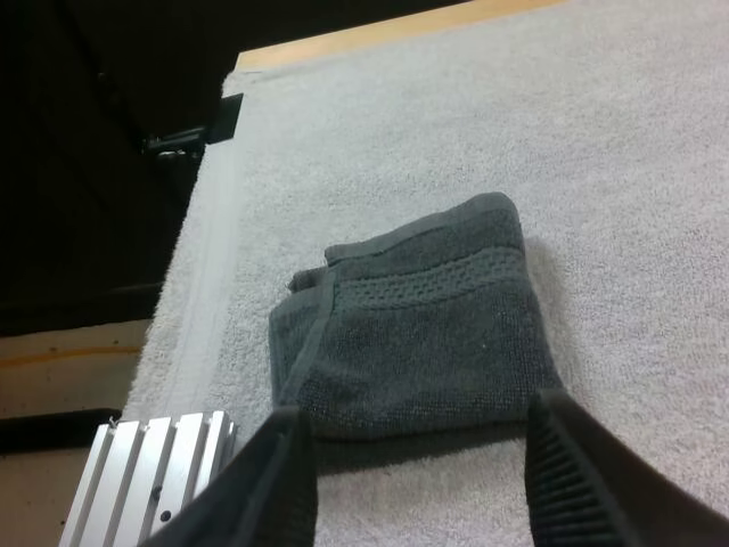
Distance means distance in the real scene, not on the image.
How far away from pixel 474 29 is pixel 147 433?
0.411 metres

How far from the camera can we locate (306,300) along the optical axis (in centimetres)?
36.9

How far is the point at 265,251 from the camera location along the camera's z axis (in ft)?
1.468

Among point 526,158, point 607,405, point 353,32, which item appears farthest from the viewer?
point 353,32

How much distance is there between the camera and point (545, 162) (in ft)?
1.424

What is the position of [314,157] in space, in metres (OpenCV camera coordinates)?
(-0.048, -0.094, 0.509)

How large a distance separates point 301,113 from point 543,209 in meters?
0.240

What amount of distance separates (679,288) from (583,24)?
0.916 ft

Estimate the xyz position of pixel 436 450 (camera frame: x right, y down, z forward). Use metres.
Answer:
(0.025, 0.074, 0.312)

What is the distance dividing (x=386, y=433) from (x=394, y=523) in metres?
0.038

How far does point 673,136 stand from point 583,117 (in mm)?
60

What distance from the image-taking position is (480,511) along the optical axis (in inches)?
11.30

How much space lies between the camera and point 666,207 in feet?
1.245

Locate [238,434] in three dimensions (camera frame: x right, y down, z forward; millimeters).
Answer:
(-71, 75, 350)

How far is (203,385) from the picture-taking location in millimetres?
380

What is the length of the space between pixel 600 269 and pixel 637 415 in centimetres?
9.0

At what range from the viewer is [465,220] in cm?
37.0

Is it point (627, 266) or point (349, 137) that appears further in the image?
point (349, 137)

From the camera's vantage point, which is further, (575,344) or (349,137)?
(349,137)

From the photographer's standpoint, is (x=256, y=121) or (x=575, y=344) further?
(x=256, y=121)

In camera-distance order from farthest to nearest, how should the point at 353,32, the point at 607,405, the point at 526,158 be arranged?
the point at 353,32
the point at 526,158
the point at 607,405

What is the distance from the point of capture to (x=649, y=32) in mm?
501

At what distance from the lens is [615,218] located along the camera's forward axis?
385 millimetres
